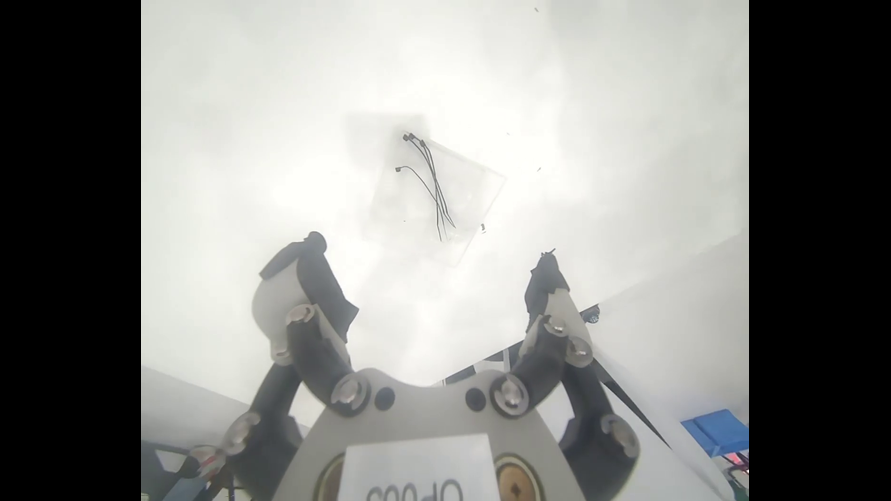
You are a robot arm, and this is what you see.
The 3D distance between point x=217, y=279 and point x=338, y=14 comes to 11.0 inches.
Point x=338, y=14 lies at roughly 5.8 inches from the camera.
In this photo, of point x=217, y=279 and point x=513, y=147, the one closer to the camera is point x=513, y=147.
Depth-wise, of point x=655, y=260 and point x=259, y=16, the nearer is point x=259, y=16.
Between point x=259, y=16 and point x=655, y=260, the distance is 18.2 inches.
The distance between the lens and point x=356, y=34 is 6.0 inches.
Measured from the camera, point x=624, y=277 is 11.2 inches away.
